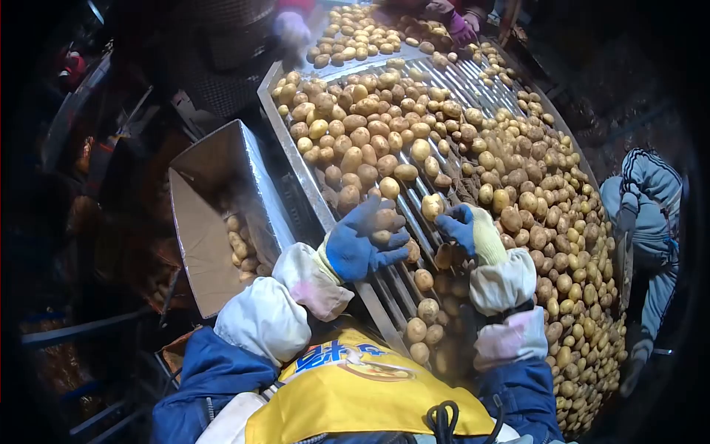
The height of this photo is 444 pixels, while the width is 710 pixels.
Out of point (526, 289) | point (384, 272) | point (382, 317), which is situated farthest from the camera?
point (384, 272)

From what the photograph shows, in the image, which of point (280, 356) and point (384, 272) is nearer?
point (280, 356)

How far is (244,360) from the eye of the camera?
0.210 m

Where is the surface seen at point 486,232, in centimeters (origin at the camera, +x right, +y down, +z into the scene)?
(21.5, 1.0, 31.6)

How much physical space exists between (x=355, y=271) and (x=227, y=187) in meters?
0.538

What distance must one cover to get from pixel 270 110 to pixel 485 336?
0.605 metres

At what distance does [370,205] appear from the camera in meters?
0.335

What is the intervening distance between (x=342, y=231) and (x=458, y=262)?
0.291 m

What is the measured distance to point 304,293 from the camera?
28.2 cm

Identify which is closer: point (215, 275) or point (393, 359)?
point (393, 359)

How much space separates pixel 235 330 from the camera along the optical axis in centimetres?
24.2

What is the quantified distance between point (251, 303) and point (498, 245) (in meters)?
0.375

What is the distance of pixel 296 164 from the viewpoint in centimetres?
43.1

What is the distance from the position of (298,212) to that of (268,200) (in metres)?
0.285

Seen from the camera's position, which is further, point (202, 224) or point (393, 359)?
point (202, 224)

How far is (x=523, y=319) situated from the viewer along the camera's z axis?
0.230 metres

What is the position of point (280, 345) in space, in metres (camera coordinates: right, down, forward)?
(-0.093, 0.155, 0.260)

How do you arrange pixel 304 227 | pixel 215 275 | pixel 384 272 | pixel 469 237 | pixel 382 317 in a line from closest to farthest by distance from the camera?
pixel 469 237 < pixel 382 317 < pixel 384 272 < pixel 215 275 < pixel 304 227

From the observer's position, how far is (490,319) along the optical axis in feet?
0.930

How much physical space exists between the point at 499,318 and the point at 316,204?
1.213ft

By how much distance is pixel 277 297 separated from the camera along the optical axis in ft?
0.920

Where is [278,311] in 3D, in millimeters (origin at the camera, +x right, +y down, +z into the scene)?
(-94, 110, 269)

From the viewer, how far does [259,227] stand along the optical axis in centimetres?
44.4
